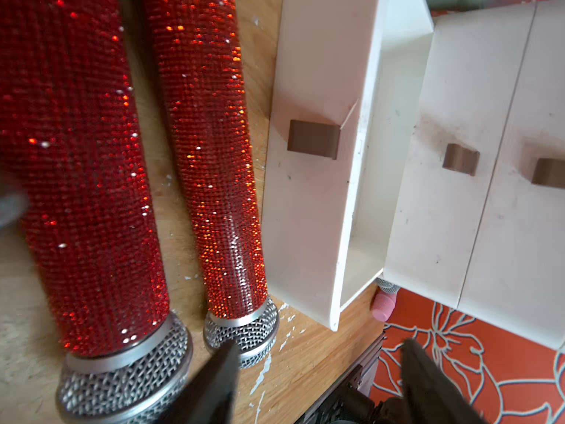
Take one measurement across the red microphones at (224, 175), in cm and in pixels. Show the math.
True size ≈ 4.0 cm
Edges: (180, 182), (253, 172)
Size in the image = √((253 − 180)² + (182 − 172)²) = 74 px
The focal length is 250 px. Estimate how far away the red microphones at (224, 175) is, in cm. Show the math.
Distance = focal length × true size / size in the image = 250 × 4.0 / 74 = 13.5 cm
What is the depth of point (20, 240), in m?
0.099
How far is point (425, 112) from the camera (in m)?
0.247
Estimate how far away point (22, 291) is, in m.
0.102
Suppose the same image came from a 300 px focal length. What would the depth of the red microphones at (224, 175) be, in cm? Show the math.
Distance = focal length × true size / size in the image = 300 × 4.0 / 74 = 16.2 cm
